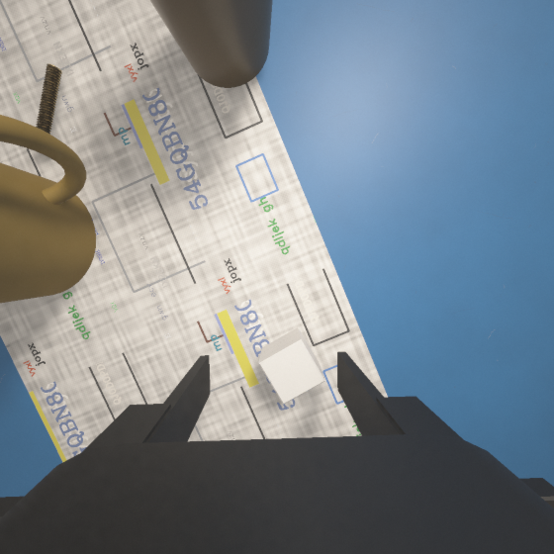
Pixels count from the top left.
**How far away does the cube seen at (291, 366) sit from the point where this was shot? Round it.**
16 centimetres

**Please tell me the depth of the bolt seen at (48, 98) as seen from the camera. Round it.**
17 centimetres

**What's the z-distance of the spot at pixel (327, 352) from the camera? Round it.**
19 centimetres

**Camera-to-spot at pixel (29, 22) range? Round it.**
17 centimetres

